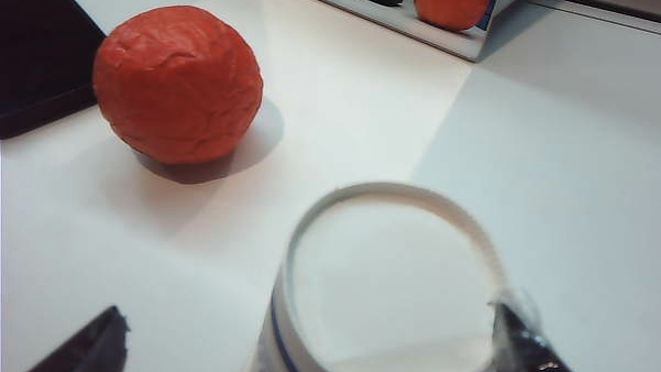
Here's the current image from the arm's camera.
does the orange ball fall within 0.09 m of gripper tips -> No.
